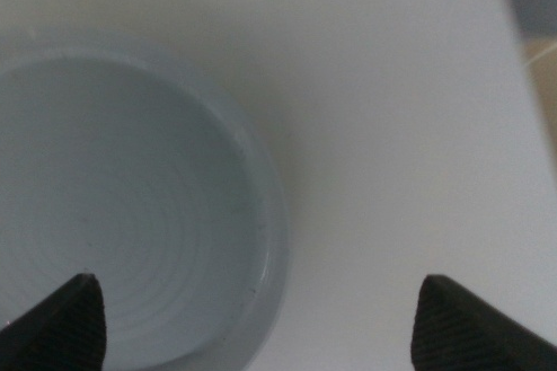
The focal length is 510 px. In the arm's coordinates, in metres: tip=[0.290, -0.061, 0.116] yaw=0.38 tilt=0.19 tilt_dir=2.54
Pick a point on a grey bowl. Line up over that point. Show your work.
Grey bowl: pixel (79, 203)
Spot straight below the gripper: (273, 196)
Offset right in the image: about -0.089 m
Offset up in the image: about -0.004 m
Image right, in the arm's axes = (cos(yaw), sin(yaw)) = (cos(0.38), sin(0.38)) = (0.929, 0.371)
Image up, in the arm's axes = (-sin(yaw), cos(yaw)) = (-0.371, 0.929)
Move = offset right * image right + offset up * image up = -0.089 * (0.929, 0.371) + (-0.004) * (-0.371, 0.929) = (-0.081, -0.037) m
Target = tip + move = (0.290, -0.061) + (-0.081, -0.037) = (0.209, -0.098) m
Length of the move = sqrt((-0.081)^2 + (-0.037)^2) = 0.089 m
Lined up already (within 0.02 m)? 0.089 >= 0.02, so no
